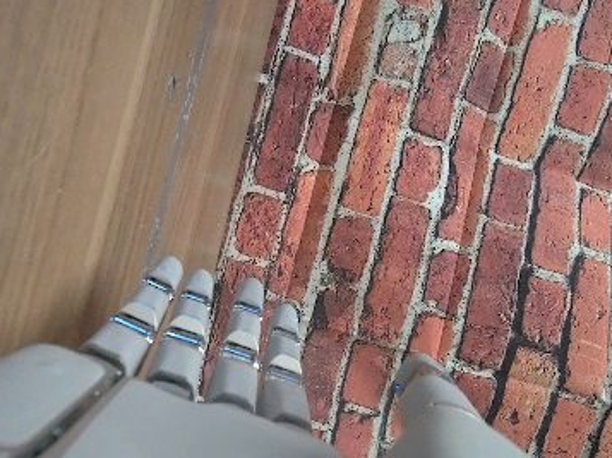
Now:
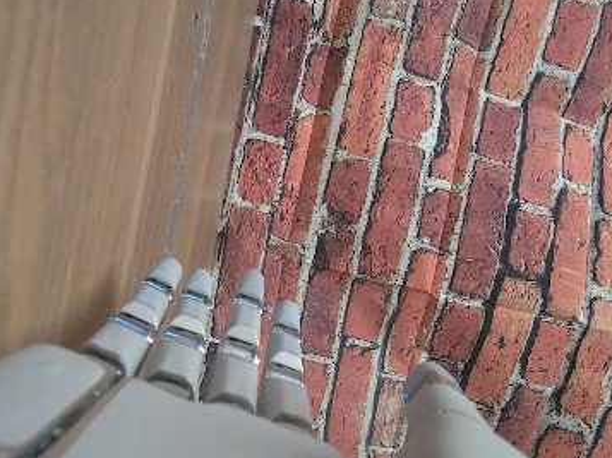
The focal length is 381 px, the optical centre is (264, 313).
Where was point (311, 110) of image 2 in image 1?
[313, 166]
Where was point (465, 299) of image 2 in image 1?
[474, 368]
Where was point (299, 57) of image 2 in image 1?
[303, 114]
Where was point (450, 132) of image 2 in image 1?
[458, 193]
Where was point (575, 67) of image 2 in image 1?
[589, 132]
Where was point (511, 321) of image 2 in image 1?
[525, 395]
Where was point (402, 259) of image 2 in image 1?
[405, 322]
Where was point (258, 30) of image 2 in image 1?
[262, 86]
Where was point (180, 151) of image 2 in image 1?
[154, 216]
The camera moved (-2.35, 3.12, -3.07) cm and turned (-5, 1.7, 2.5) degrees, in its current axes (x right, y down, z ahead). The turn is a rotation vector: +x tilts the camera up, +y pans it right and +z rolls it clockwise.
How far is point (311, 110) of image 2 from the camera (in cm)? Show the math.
Same point in image 1: (313, 166)
Lens distortion: small, but non-square pixels can throw off triangulation
Depth ≈ 56.5 cm
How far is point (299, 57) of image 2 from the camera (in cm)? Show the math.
Same point in image 1: (303, 114)
Lens distortion: small, but non-square pixels can throw off triangulation
Depth ≈ 55.8 cm
